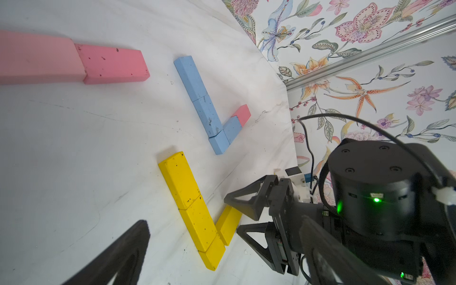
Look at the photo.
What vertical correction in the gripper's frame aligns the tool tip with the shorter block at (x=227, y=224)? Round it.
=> Move 13 centimeters down.
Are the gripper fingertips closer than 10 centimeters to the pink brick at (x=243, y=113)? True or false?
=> False.
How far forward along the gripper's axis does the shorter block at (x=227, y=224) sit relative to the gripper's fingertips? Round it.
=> Close to 10 centimeters.
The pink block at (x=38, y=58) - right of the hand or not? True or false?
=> False.
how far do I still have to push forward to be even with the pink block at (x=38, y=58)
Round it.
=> It's 7 centimeters.
